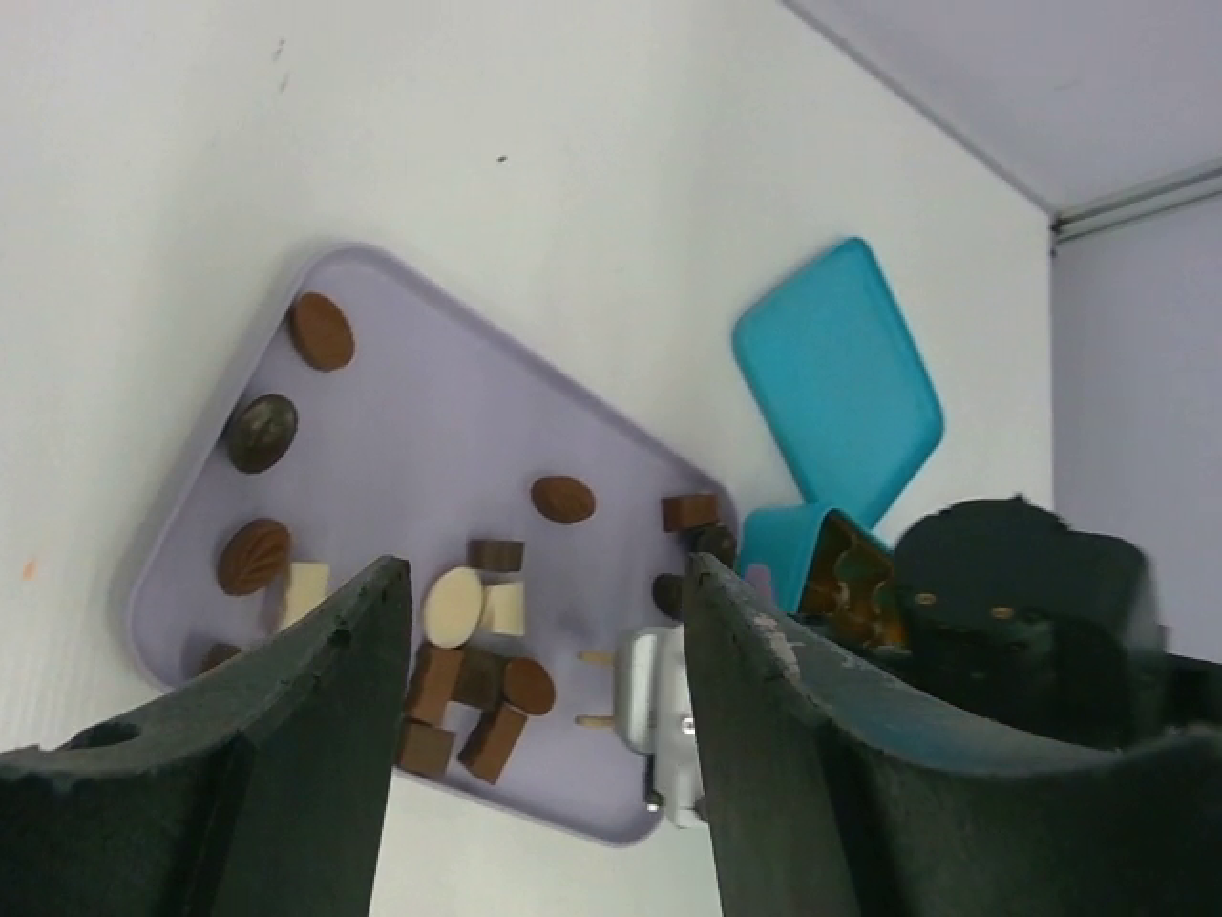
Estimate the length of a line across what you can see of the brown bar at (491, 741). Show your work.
Actual span ≈ 3.4 cm
Endpoints: (475, 774), (508, 708)
Span in pixels = √((508 − 475)² + (774 − 708)²) = 74 px
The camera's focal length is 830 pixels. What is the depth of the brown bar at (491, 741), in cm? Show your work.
Depth = focal length × actual span ÷ span in pixels = 830 × 3.4 ÷ 74 = 38.1 cm
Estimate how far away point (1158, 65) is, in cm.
68.5
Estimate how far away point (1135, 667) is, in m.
0.23
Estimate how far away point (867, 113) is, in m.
0.68
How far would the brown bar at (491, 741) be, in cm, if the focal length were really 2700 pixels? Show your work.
Depth = focal length × actual span ÷ span in pixels = 2700 × 3.4 ÷ 74 = 124.1 cm
